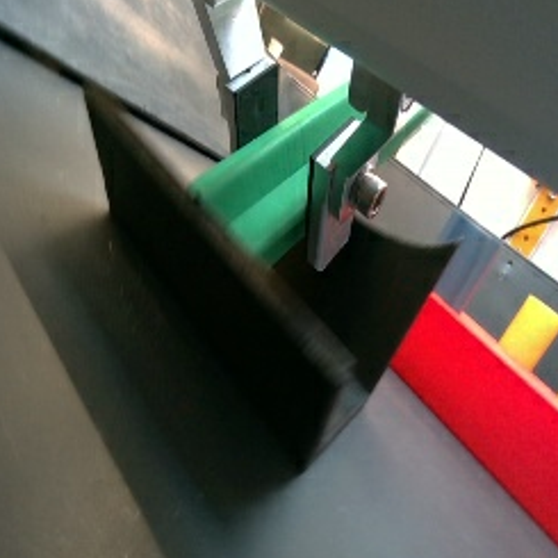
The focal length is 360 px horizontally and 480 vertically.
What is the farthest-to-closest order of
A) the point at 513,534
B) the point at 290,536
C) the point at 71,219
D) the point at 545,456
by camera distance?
the point at 545,456 → the point at 513,534 → the point at 71,219 → the point at 290,536

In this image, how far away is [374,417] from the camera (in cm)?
17.9

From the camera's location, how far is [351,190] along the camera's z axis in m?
0.11

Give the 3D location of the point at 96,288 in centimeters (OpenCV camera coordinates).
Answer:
(-5.9, 0.2, 11.3)

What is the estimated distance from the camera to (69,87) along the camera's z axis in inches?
10.39

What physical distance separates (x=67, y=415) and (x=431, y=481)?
0.513ft

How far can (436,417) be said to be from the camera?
0.802 feet

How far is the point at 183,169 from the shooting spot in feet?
0.99

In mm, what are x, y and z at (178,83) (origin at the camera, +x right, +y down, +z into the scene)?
(-112, -164, 393)

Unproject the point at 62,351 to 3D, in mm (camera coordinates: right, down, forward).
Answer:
(-54, 14, 87)

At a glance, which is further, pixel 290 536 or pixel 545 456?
pixel 545 456

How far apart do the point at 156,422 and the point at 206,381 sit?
0.03 metres

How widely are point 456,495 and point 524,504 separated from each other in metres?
0.08

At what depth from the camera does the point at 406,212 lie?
58.8 centimetres

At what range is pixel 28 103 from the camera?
0.622 feet

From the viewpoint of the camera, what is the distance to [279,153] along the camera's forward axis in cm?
13.1

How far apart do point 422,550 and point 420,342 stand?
14.7 cm

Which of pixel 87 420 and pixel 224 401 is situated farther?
pixel 224 401

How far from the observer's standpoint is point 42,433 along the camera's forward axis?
0.227 ft

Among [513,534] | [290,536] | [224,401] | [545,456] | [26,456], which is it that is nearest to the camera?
[26,456]

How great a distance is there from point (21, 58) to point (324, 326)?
250 mm

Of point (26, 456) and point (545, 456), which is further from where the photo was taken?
point (545, 456)

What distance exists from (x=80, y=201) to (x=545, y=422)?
0.27 meters
